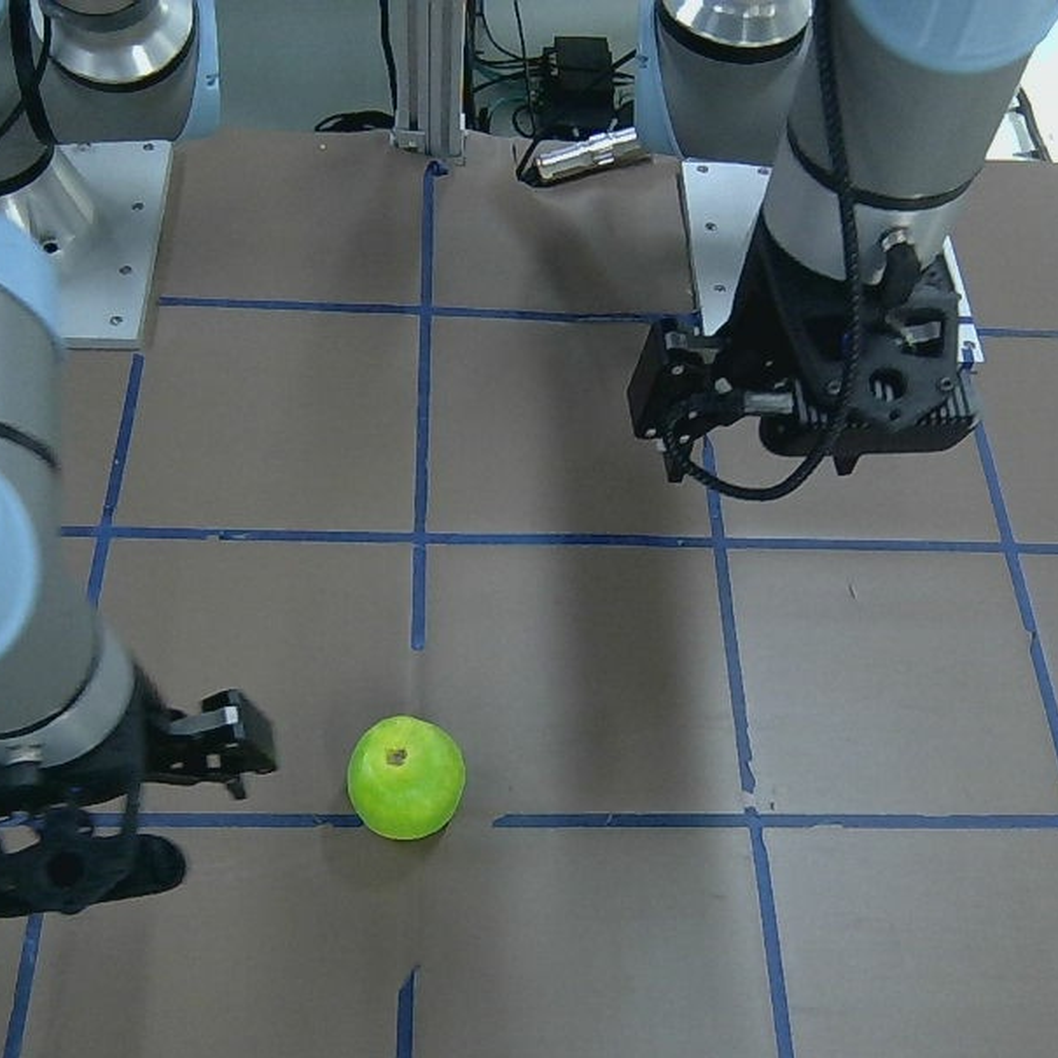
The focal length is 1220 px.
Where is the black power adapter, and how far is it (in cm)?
(583, 63), 221.8 cm
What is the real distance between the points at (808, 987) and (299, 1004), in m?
0.334
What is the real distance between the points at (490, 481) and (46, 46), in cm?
45.4
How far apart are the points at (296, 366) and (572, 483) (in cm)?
26.3
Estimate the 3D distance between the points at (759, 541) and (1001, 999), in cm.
38.6
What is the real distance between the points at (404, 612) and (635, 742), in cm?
20.3
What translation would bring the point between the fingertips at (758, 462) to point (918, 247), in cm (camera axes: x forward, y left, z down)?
-18.5, -2.5, -5.6
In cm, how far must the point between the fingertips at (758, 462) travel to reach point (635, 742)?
29.3
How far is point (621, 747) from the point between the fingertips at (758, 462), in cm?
29.5
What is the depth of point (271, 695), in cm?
90.0
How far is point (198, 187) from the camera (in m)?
1.155
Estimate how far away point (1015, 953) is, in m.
0.827
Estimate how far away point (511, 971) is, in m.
0.802
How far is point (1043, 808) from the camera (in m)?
0.875
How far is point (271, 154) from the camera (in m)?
1.176
